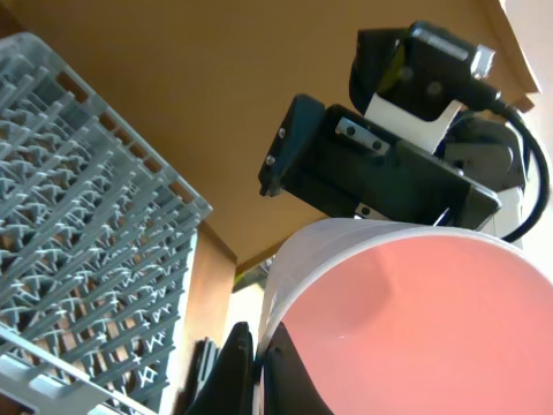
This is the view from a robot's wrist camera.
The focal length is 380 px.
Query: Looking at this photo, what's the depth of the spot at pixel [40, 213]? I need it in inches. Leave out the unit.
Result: 20.8
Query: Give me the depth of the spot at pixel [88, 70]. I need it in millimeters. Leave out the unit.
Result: 771
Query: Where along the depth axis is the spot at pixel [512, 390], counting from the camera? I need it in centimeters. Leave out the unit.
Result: 12.5
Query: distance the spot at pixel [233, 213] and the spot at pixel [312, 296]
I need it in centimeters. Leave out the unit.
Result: 79.0
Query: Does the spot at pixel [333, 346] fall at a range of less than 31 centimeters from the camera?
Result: Yes
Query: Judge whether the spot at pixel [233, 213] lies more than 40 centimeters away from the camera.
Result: Yes
